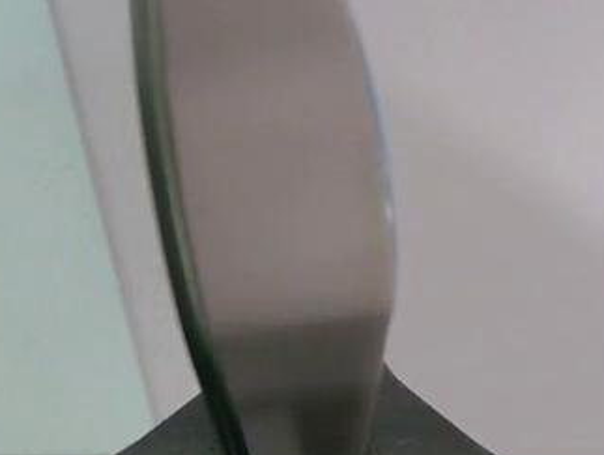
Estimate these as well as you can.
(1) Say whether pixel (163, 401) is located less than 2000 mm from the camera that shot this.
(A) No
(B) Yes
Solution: (B) Yes
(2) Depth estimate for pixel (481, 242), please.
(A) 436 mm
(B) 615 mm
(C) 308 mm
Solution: (B) 615 mm
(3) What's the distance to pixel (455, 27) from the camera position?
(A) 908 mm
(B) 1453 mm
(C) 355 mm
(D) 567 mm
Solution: (D) 567 mm
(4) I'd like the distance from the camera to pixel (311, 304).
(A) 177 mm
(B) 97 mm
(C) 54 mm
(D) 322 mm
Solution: (C) 54 mm
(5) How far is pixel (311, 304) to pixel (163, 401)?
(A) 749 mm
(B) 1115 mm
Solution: (A) 749 mm
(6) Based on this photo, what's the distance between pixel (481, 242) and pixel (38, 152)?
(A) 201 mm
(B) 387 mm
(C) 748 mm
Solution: (B) 387 mm
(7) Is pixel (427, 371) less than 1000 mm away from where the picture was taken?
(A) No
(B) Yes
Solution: (B) Yes
